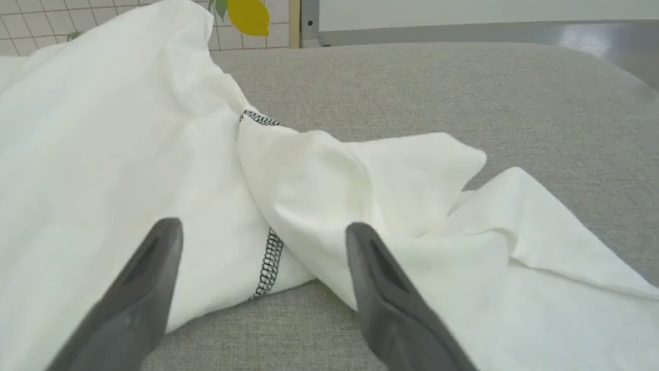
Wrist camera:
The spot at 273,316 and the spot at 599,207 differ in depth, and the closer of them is the spot at 273,316.
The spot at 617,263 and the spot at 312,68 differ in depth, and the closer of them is the spot at 617,263.
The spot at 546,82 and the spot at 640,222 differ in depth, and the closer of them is the spot at 640,222.
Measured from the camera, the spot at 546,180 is 25.8 centimetres away.
